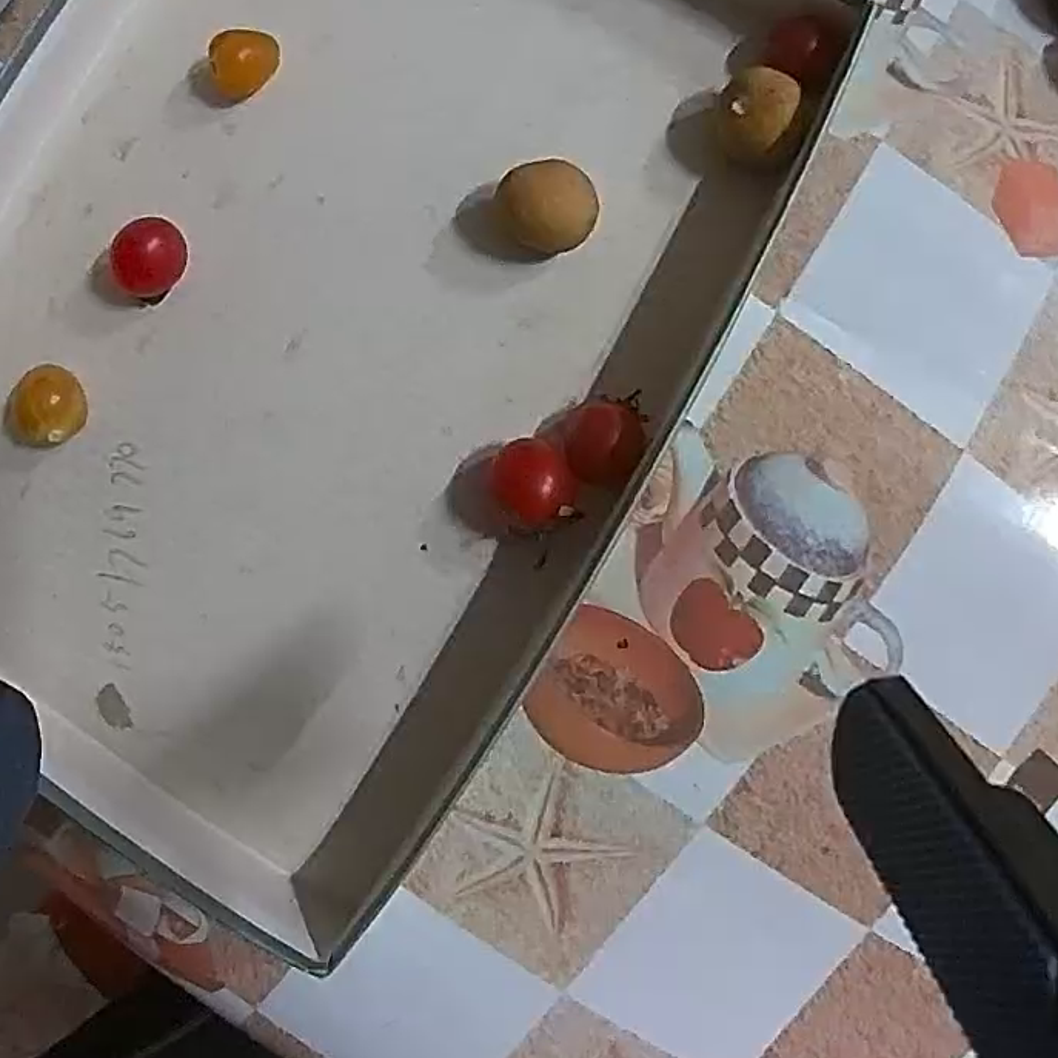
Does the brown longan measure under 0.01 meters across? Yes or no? No.
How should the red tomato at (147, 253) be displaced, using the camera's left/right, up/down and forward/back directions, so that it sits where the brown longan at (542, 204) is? Right 0.104 meters, then up 0.009 meters, then back 0.013 meters.
